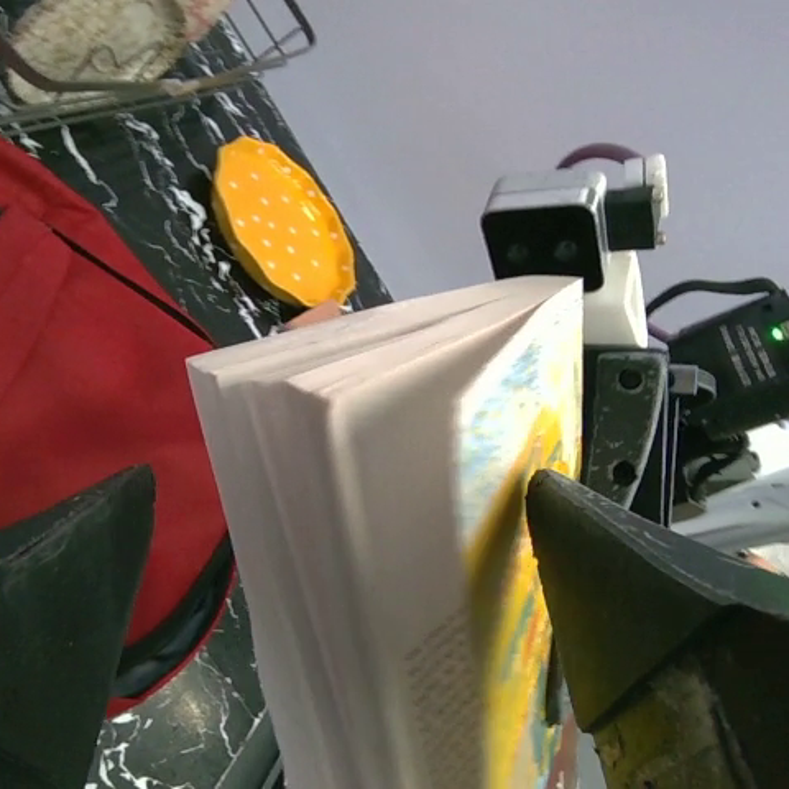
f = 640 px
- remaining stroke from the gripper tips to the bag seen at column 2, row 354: 14.8 cm
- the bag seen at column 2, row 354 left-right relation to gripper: Left
